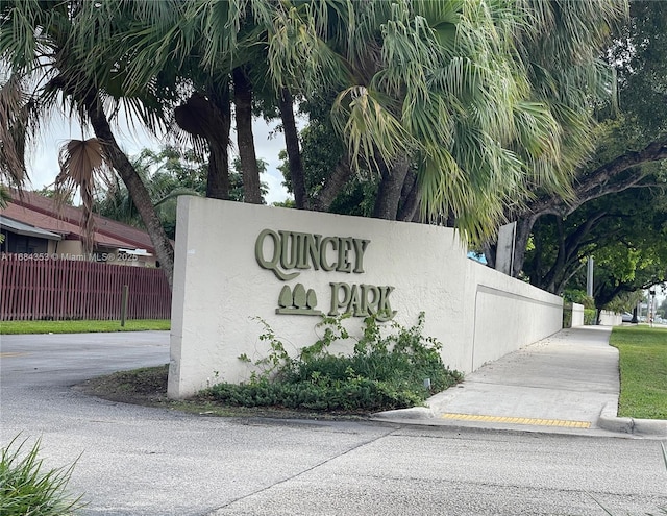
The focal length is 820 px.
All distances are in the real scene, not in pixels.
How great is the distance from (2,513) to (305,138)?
13.0 m

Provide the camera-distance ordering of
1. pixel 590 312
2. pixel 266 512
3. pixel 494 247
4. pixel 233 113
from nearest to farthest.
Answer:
pixel 266 512, pixel 233 113, pixel 494 247, pixel 590 312

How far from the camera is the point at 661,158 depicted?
67.9 ft

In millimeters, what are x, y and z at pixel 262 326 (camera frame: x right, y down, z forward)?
(-883, 851, 10180)

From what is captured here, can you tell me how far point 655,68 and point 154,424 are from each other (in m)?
12.1

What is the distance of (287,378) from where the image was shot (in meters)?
10.1

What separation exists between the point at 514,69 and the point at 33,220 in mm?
24344

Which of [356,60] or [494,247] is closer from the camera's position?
[356,60]

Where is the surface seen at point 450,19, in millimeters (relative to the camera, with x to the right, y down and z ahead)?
(1348, -2744, 9461)

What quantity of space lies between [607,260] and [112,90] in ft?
134

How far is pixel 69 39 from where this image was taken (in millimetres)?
9430

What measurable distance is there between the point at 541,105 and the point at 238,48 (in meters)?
3.89

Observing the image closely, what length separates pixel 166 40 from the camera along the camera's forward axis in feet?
28.7

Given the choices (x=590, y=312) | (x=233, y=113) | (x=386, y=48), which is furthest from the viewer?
(x=590, y=312)

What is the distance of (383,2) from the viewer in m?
9.24

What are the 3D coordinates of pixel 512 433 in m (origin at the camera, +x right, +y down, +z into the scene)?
(1.86, 1.83, 8.59)

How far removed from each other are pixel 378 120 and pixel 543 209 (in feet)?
50.2

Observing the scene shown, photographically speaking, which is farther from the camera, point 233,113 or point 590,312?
point 590,312

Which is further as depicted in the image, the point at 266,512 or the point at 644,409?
the point at 644,409

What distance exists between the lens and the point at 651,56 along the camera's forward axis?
15555mm

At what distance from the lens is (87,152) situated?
10078 millimetres

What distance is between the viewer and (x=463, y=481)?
614 centimetres

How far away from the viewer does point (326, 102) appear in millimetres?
11555
